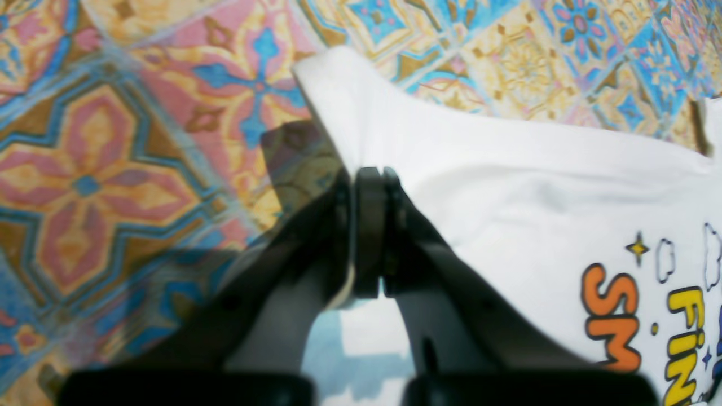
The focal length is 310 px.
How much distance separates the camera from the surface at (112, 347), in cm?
12.8 cm
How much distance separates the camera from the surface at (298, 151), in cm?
16.5 cm
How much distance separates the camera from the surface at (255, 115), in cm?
15.9 cm
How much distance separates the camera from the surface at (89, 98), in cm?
13.5 cm
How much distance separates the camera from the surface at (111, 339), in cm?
12.9 cm
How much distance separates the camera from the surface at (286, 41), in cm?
16.9 cm
